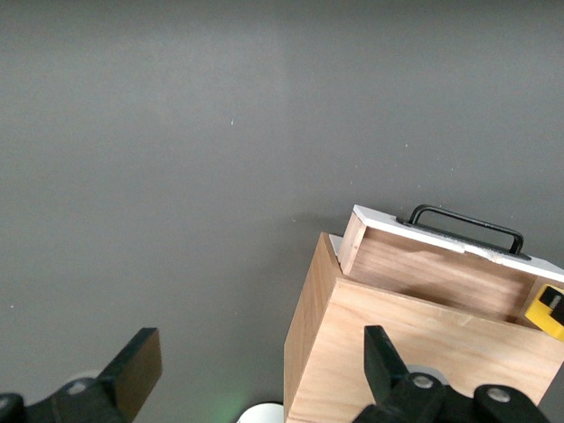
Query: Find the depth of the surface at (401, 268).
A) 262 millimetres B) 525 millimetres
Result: B)
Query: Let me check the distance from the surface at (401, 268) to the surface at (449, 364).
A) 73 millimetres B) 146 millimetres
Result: B)
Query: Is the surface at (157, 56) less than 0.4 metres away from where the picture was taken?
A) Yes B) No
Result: B)
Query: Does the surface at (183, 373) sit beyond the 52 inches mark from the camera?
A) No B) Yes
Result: A)
